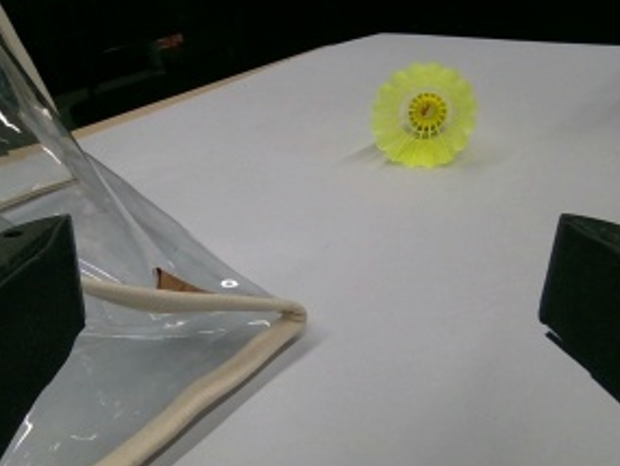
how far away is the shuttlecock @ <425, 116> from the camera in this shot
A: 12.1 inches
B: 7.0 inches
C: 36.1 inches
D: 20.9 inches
A
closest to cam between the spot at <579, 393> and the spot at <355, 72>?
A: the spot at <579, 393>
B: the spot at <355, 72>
A
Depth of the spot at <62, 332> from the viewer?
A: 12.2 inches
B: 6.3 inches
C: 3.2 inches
C
